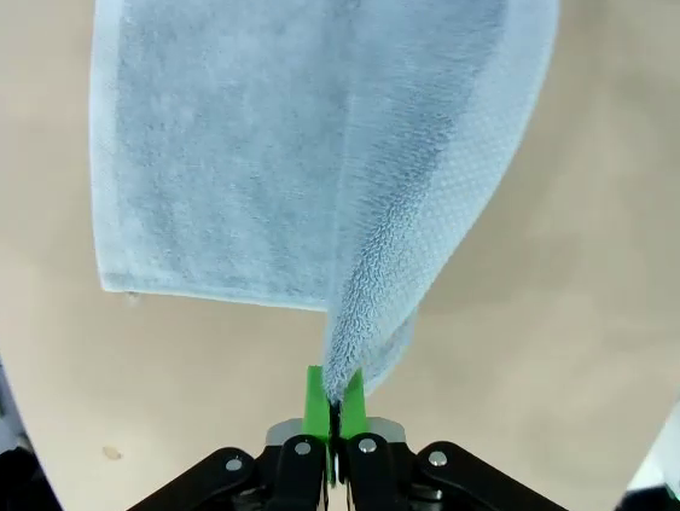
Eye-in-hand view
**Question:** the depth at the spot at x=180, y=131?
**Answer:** 0.233 metres

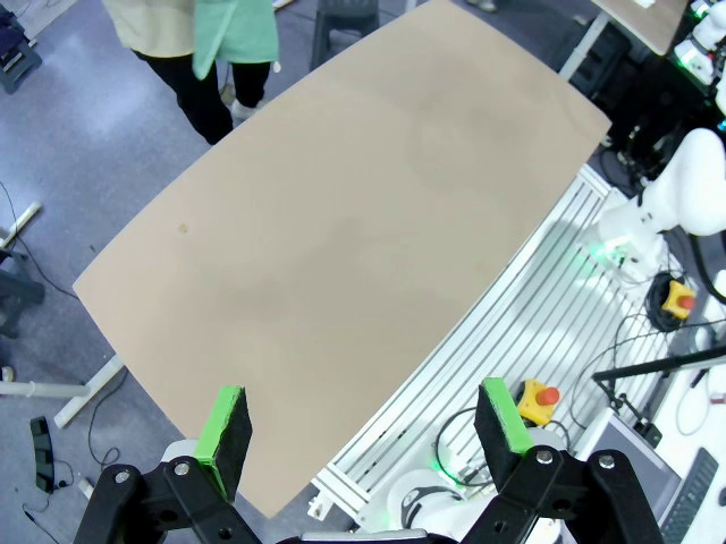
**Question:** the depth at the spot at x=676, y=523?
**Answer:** 0.701 metres

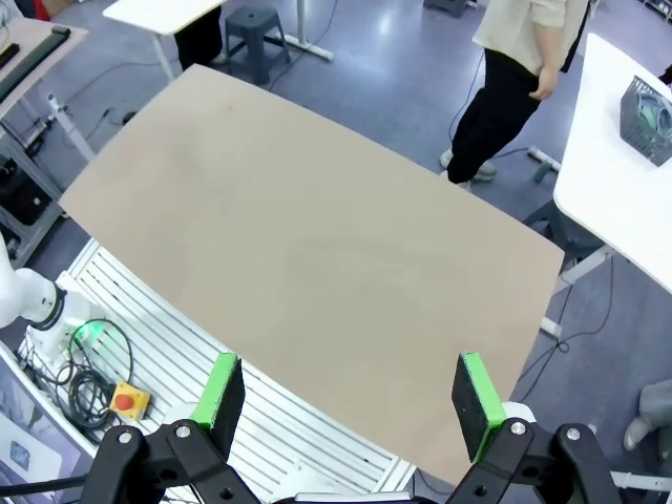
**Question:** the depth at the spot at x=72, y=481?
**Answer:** 0.391 metres

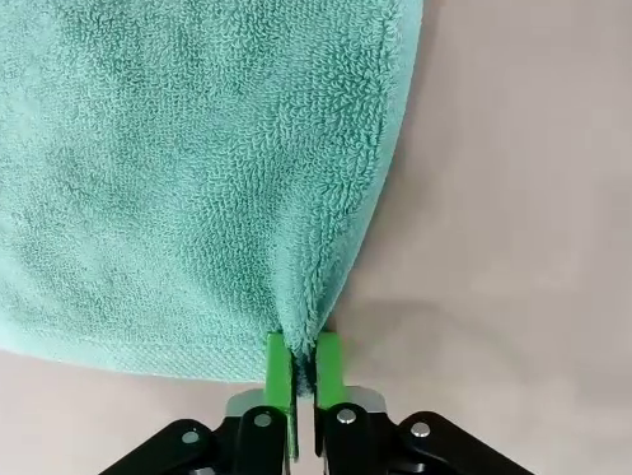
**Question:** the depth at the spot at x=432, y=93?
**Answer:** 0.124 metres

